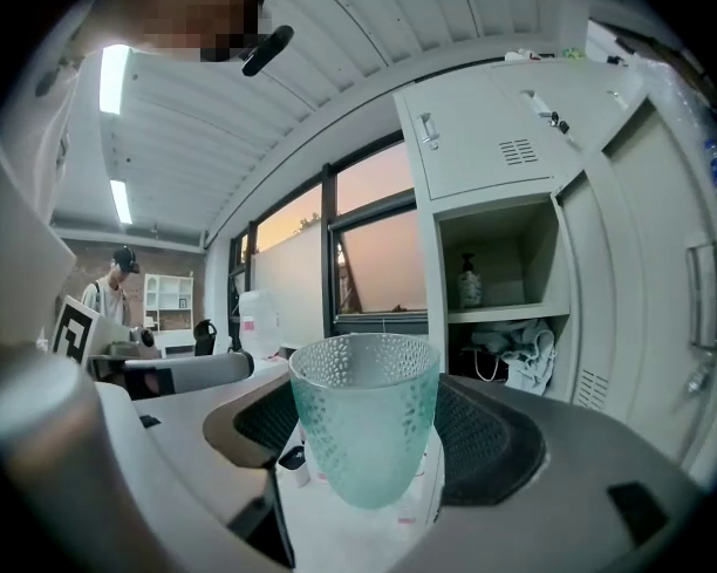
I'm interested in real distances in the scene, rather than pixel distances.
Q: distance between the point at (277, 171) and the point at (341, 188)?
Around 30.4 inches, point to point.
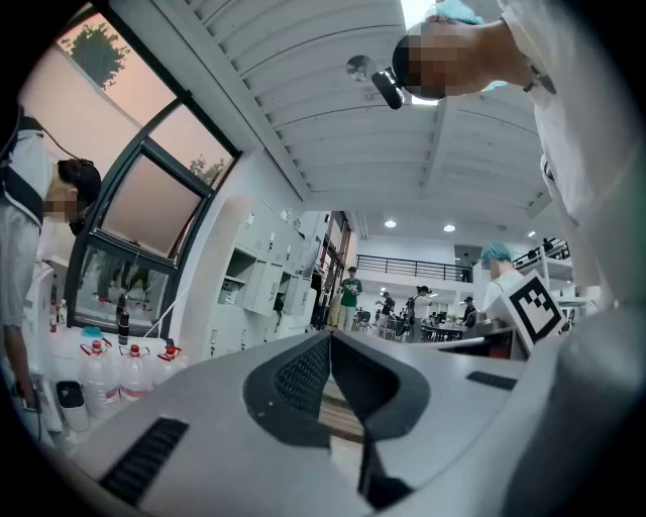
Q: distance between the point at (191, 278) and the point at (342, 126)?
Around 82.3 inches, point to point.
